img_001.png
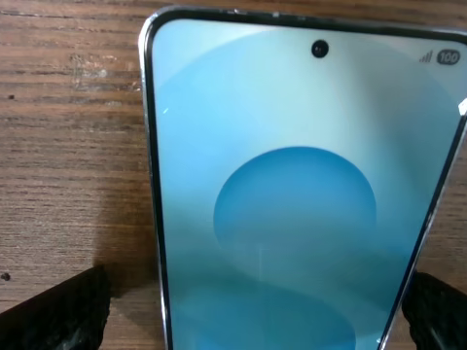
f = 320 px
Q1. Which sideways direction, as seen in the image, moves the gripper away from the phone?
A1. left

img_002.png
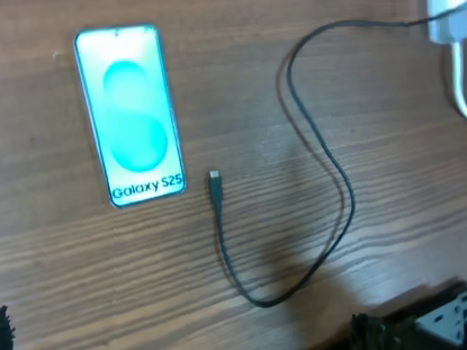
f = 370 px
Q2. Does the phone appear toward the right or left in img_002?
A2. left

